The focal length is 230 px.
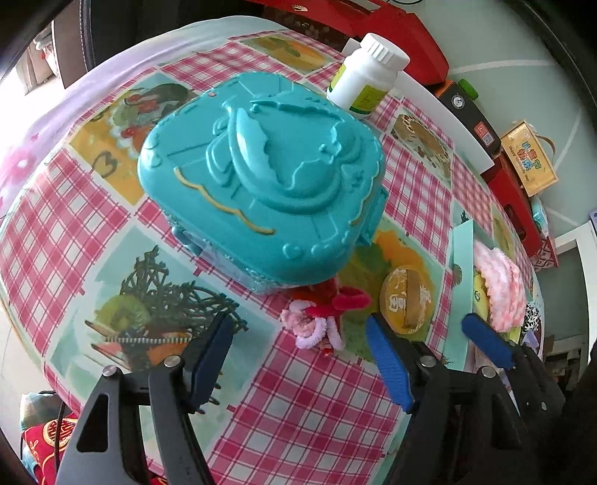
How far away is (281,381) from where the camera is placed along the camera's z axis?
120 millimetres

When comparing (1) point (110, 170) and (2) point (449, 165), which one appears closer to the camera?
(1) point (110, 170)

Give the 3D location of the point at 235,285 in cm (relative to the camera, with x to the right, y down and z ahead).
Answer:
(-3.7, 1.7, 13.0)

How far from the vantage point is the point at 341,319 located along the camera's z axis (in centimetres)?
14.5

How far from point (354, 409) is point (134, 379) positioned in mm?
133

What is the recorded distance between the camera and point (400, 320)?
141 mm

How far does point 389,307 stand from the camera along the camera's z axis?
0.466 feet

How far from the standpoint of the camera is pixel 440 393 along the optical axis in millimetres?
51

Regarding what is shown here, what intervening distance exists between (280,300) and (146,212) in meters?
0.103

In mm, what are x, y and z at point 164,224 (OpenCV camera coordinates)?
(-83, -20, 125)

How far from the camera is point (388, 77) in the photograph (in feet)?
0.516

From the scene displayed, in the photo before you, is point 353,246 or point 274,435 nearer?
point 353,246

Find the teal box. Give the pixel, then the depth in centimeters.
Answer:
[261,179], 5.6 centimeters

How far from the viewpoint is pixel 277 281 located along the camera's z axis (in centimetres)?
6.1

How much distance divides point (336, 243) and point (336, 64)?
35.0 centimetres

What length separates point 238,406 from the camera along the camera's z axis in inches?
4.16

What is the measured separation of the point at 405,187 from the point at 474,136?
1.074ft

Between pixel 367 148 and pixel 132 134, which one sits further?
pixel 132 134
